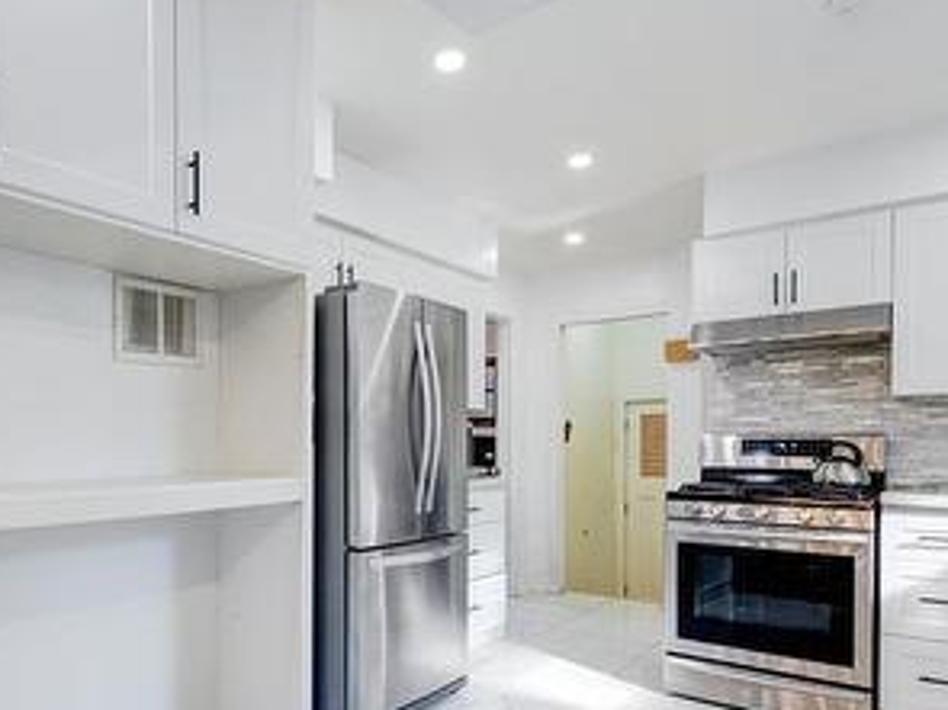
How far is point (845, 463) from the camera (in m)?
3.355
